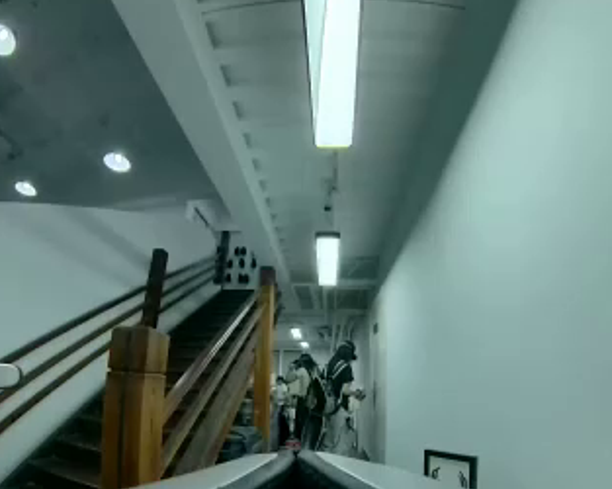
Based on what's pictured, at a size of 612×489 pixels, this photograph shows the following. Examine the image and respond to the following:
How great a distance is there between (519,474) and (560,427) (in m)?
0.240

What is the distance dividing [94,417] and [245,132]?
2.342m

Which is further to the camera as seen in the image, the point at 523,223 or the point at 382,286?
the point at 382,286

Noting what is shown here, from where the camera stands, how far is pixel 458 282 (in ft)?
4.129

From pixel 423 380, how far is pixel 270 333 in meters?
1.672

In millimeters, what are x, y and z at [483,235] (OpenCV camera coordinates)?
(675, -56, 1049)

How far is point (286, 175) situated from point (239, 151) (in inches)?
19.45

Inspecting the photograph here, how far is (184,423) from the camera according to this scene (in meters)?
1.133

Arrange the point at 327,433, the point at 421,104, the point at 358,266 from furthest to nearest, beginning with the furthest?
the point at 358,266 → the point at 327,433 → the point at 421,104

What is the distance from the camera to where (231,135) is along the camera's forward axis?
1.630 m

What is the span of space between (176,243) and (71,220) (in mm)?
1781

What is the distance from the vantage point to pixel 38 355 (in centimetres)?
159.8

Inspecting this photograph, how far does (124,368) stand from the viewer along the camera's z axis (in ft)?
2.701

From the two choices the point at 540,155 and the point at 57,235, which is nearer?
the point at 540,155

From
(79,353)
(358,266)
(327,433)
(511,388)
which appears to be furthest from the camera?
(358,266)

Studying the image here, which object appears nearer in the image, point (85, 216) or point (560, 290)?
point (560, 290)

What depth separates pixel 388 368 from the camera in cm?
257.9

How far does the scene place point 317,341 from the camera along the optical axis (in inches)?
165.86

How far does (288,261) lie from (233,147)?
201.0cm

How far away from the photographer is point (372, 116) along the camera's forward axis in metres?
1.704

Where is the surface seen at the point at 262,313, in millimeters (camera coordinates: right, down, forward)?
(-430, 680, 2852)

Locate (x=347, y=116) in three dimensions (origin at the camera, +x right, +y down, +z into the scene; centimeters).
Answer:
(17.9, -56.9, 130.0)

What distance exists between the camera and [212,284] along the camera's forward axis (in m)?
5.002
